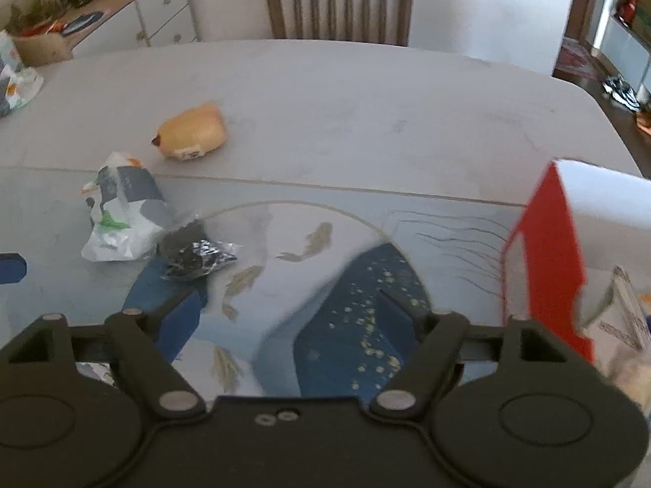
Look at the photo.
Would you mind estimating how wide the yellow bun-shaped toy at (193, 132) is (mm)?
51 mm
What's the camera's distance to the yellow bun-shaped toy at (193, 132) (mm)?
352 mm
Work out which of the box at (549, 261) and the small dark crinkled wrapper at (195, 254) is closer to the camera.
the box
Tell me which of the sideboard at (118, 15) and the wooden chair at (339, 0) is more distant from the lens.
the wooden chair
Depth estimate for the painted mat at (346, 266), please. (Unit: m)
0.286 m
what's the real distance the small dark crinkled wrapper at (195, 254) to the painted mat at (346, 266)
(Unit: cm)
11.9 cm
